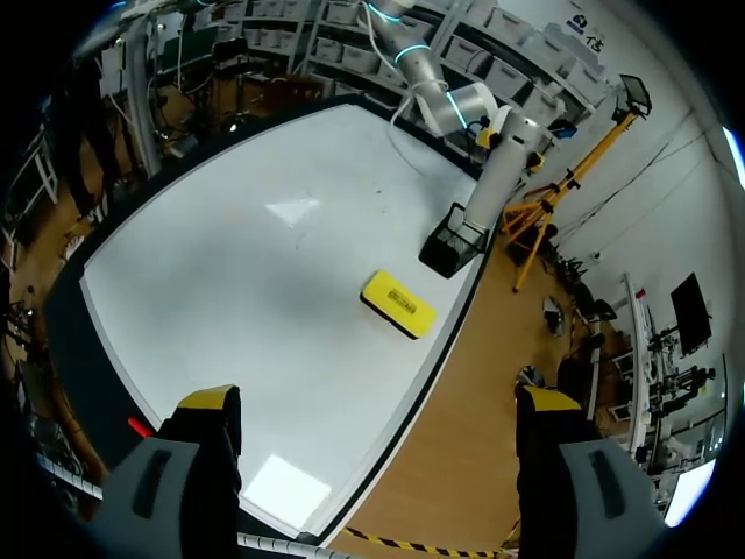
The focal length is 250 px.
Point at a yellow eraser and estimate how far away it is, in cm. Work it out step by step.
Position in the image: (387, 296)
Edge pixels: (369, 282), (429, 329)
Span in pixels = √((429 − 369)² + (329 − 282)²) = 76 px
Actual span ≈ 10.9 cm
Depth = focal length × actual span / span in pixels = 250 × 10.9 / 76 = 35.9 cm
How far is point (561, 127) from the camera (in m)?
1.11
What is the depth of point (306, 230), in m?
0.38
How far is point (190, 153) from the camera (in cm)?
37.1
